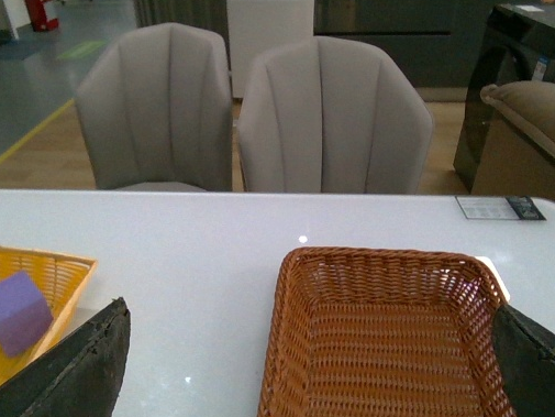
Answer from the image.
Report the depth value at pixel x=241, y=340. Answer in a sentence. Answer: The depth of pixel x=241, y=340 is 50.6 centimeters.
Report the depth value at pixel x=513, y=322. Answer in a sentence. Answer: The depth of pixel x=513, y=322 is 9.1 centimeters.
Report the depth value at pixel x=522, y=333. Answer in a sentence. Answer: The depth of pixel x=522, y=333 is 8.7 centimeters.
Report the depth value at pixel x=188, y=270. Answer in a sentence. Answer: The depth of pixel x=188, y=270 is 61.6 centimeters.
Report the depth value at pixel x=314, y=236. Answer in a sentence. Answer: The depth of pixel x=314, y=236 is 69.2 centimeters.
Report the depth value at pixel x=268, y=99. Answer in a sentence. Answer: The depth of pixel x=268, y=99 is 99.0 centimeters.
